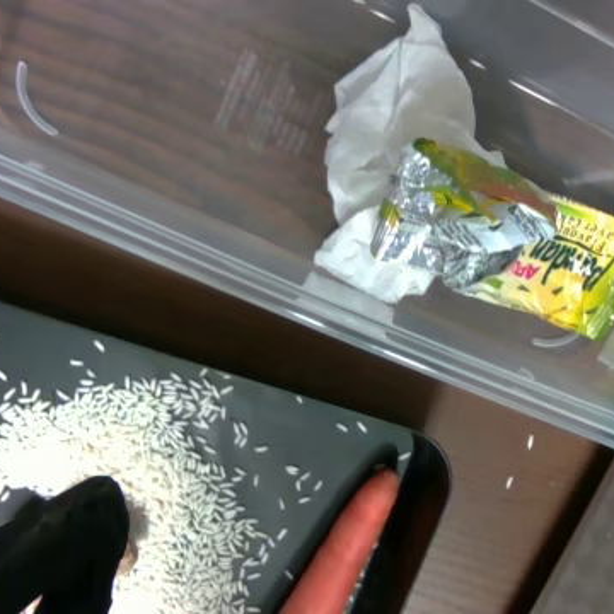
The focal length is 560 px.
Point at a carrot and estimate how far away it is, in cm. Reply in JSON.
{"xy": [328, 580], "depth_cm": 25.5}
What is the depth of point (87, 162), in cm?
24.3
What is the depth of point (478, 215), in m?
0.178
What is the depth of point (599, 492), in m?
0.288
